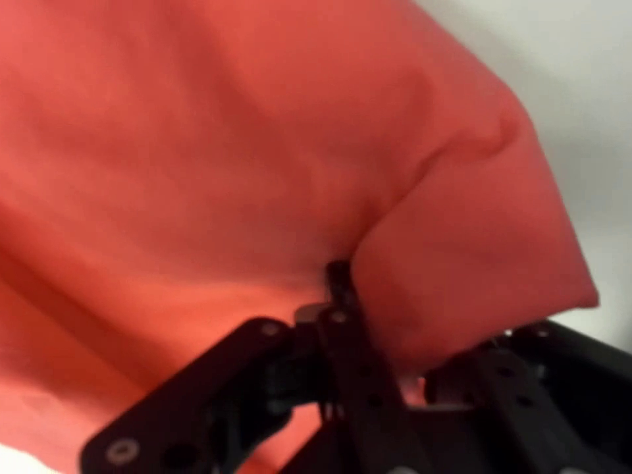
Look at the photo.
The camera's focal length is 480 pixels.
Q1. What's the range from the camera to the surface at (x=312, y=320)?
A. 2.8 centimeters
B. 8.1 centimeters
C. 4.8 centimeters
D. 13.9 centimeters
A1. D.

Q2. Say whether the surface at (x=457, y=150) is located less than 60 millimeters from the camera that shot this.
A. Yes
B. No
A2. B.

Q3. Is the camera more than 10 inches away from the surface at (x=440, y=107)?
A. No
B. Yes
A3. A.

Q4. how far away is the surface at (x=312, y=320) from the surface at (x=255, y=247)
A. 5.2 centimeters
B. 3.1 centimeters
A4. B.

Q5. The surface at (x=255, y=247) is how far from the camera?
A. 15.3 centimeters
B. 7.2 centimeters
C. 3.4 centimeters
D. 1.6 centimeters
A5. A.

